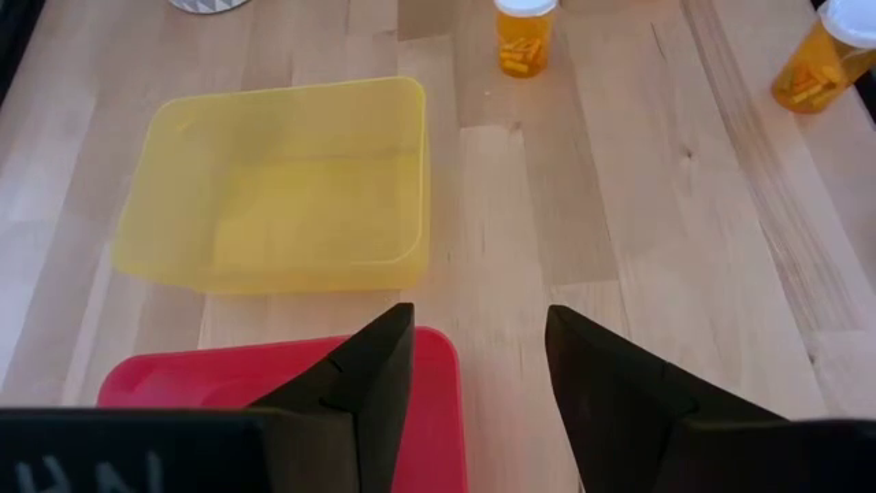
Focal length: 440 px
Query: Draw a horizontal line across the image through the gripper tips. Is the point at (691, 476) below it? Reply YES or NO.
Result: YES
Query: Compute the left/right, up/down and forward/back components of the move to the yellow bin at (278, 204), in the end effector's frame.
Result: left: 13.3 centimeters; down: 2.5 centimeters; forward: 22.6 centimeters
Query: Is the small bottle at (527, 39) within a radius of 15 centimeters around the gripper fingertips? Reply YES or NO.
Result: NO
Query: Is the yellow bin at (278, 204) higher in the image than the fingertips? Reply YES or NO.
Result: YES
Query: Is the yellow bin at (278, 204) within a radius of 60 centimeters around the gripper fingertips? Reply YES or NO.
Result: YES
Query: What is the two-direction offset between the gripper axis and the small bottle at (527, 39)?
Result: right: 5.1 centimeters; up: 9.1 centimeters
